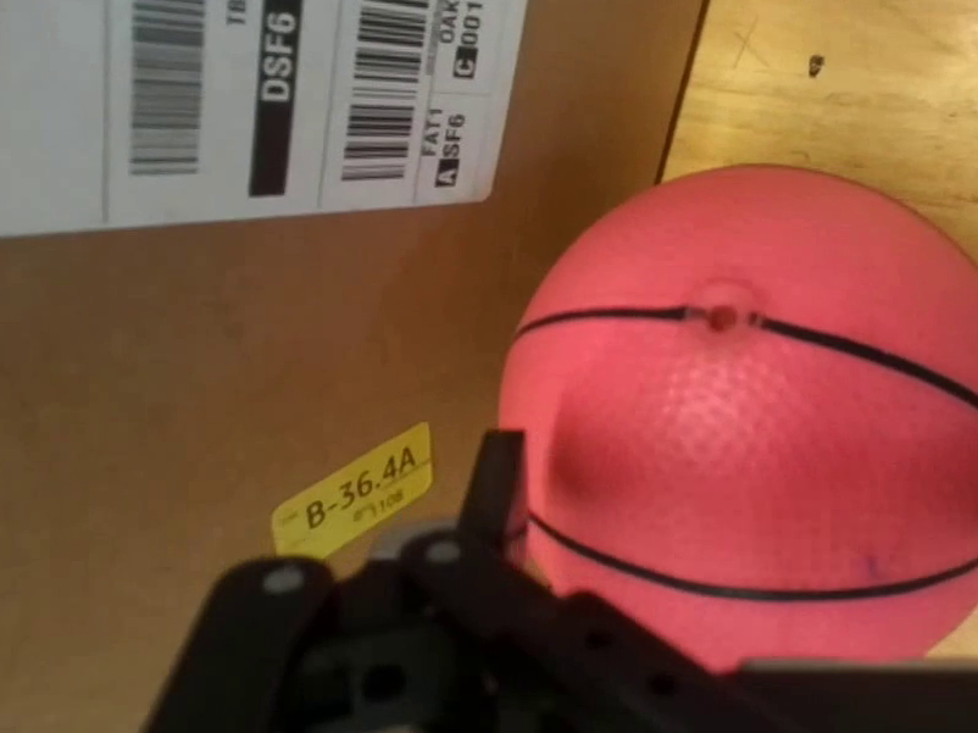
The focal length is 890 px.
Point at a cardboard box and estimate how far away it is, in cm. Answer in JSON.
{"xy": [94, 390], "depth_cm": 15.9}
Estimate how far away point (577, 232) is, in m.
0.256
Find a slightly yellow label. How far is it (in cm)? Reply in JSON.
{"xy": [349, 503], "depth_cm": 22.7}
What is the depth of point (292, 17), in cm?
15.9
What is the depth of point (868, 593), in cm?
15.5
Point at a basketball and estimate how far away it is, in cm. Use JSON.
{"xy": [767, 393], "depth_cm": 15.1}
